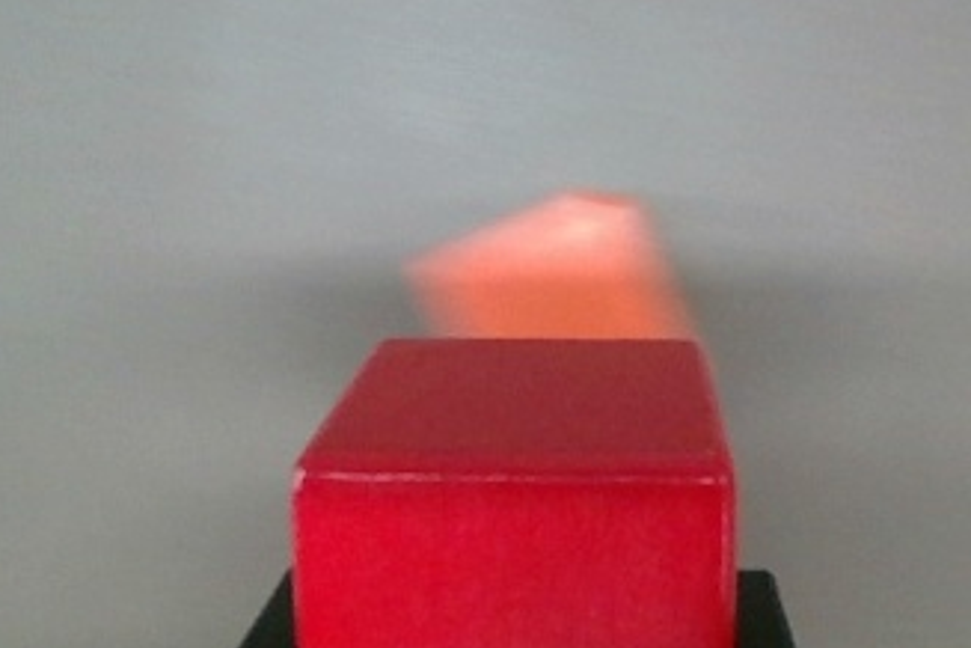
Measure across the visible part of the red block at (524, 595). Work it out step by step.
Real size ≈ 5.0 cm
Endpoints: (295, 595), (731, 595)
Size in the image = 731 - 295 = 436 px
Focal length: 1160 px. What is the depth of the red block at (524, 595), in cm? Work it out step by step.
Distance = focal length × real size / size in the image = 1160 × 5.0 / 436 = 13.3 cm
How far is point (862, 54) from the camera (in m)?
0.331
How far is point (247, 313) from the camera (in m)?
0.326
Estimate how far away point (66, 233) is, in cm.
32.2
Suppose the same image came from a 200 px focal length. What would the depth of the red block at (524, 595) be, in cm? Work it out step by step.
Distance = focal length × real size / size in the image = 200 × 5.0 / 436 = 2.3 cm
